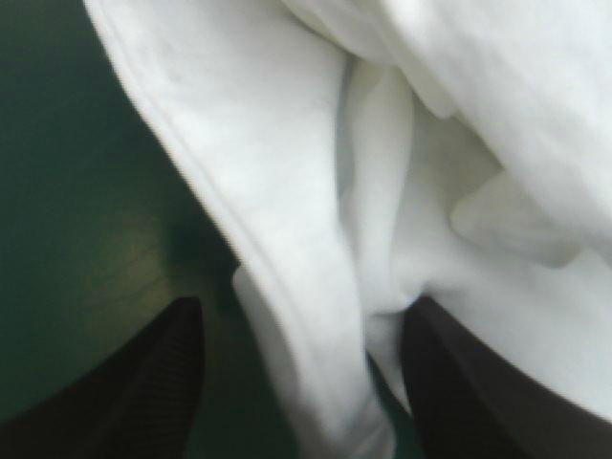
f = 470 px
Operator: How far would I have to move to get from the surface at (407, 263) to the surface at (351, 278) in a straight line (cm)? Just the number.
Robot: 1.6
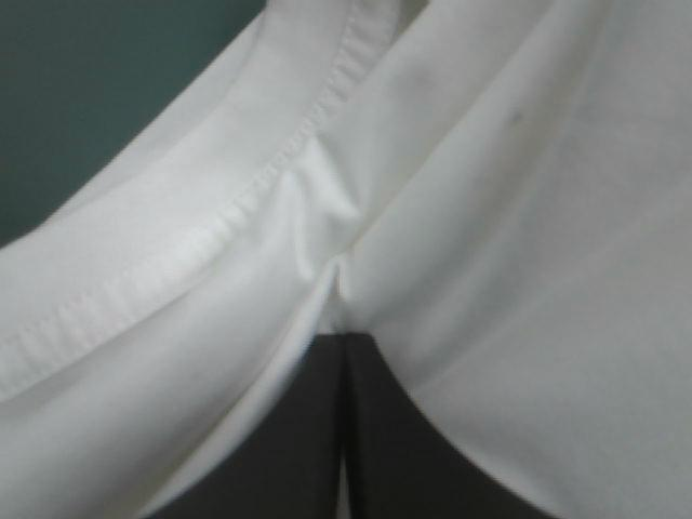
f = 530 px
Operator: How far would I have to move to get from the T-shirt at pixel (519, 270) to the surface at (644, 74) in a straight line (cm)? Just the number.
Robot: 6.8
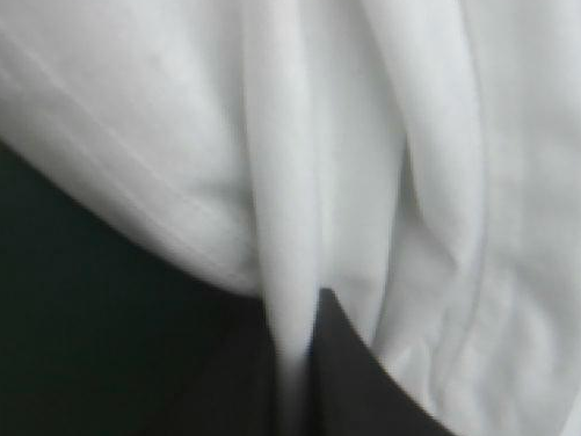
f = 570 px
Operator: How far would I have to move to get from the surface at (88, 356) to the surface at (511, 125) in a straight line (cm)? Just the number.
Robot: 10.0
